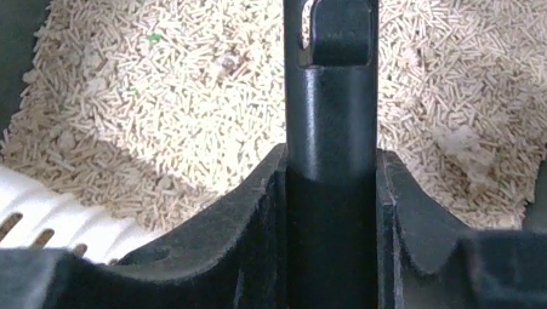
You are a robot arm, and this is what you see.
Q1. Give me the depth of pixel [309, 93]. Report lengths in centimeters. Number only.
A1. 11.8

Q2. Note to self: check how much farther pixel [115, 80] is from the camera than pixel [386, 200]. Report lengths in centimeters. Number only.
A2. 13.5

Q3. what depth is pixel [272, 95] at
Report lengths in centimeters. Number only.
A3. 23.0

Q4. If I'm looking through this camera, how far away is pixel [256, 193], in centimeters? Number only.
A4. 11.3

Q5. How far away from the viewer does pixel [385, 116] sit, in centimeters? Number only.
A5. 22.8

